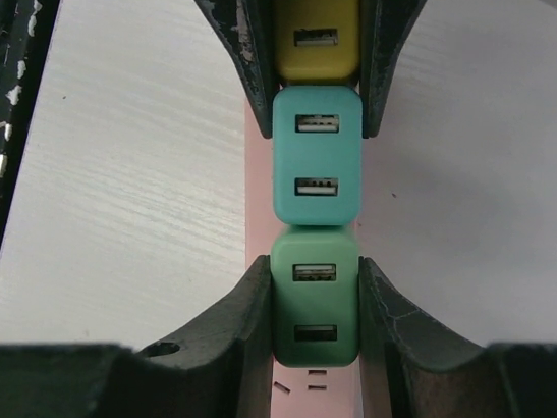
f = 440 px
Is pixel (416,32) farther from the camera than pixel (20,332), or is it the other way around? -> pixel (20,332)
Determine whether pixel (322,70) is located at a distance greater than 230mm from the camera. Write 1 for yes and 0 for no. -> 0
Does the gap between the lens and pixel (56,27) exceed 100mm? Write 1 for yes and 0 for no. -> 1
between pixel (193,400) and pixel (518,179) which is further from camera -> pixel (518,179)
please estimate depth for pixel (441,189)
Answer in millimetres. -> around 193mm
